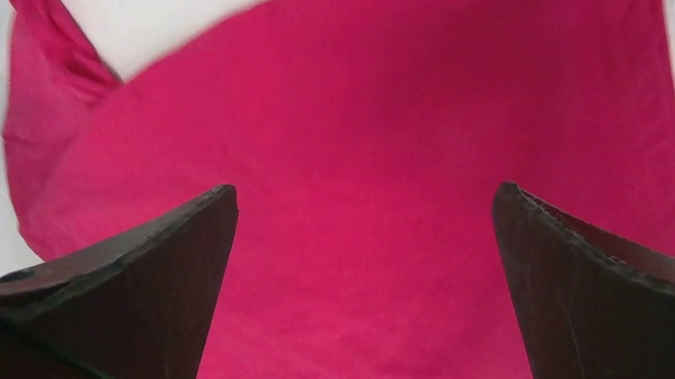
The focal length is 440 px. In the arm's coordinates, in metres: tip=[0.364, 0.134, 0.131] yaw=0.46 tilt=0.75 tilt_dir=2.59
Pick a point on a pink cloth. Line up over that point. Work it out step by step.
Pink cloth: at (452, 71)
Where the gripper would land: (452, 118)
Gap right in the image: about -0.001 m
Gap up in the image: about 0.026 m
Image right, in the arm's axes = (cos(yaw), sin(yaw)) = (cos(0.46), sin(0.46)) = (0.896, 0.444)
Image up, in the arm's axes = (-sin(yaw), cos(yaw)) = (-0.444, 0.896)
Move = gap right * image right + gap up * image up = -0.001 * (0.896, 0.444) + 0.026 * (-0.444, 0.896) = (-0.012, 0.023) m
Target = tip + move = (0.364, 0.134) + (-0.012, 0.023) = (0.352, 0.157) m
Length of the move = sqrt((-0.012)^2 + 0.023^2) = 0.026 m
Lined up already (within 0.02 m)? 0.026 >= 0.02, so no
